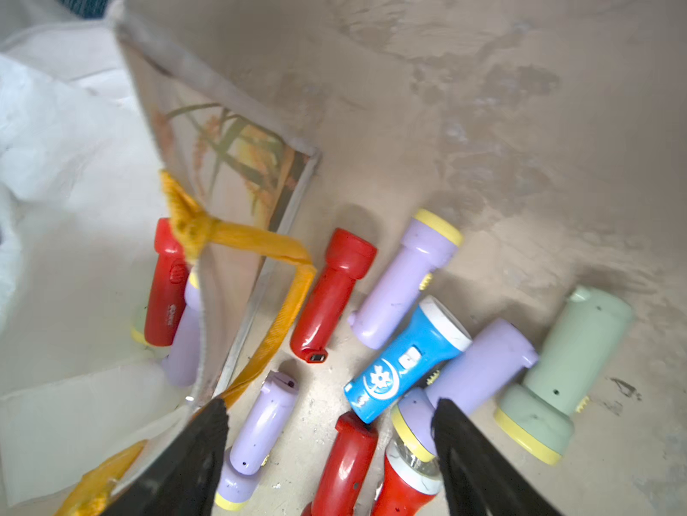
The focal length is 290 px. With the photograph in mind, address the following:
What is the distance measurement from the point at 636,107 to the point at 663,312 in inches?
6.02

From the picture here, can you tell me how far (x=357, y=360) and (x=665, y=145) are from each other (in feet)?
0.992

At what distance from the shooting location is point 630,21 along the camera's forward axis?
25.0cm

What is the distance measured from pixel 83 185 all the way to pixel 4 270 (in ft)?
0.300

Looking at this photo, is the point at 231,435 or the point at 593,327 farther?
the point at 231,435

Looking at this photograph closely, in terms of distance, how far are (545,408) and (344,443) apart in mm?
159

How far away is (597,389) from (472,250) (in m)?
0.137

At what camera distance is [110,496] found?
0.123m

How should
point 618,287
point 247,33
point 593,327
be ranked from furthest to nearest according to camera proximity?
point 247,33 → point 618,287 → point 593,327

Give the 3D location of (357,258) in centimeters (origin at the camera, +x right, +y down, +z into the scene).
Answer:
(1.2, 0.0, 25.7)

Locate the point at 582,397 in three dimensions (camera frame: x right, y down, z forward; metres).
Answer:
(0.169, 0.092, 0.214)

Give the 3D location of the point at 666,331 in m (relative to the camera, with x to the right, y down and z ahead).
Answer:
(0.244, 0.052, 0.230)

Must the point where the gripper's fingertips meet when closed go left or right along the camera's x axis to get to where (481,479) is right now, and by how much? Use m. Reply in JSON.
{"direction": "right", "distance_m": 0.036}

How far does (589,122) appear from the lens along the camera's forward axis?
25.2 cm

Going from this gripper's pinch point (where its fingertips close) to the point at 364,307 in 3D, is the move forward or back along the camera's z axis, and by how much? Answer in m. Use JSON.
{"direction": "forward", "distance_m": 0.165}

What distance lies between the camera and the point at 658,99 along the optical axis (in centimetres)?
24.1

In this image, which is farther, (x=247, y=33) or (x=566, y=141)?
(x=247, y=33)

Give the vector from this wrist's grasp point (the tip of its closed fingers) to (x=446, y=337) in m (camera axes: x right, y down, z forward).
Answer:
(0.083, 0.007, 0.132)

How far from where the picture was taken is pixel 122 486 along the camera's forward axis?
4.96 inches

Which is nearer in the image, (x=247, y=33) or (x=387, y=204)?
(x=387, y=204)

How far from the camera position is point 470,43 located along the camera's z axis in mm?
283

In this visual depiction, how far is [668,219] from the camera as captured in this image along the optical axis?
234mm

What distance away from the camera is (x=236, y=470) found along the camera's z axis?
278mm

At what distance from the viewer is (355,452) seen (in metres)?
0.254

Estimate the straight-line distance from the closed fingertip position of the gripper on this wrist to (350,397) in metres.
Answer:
0.179

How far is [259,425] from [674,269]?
36.6 cm

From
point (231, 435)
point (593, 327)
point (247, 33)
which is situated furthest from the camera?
point (247, 33)
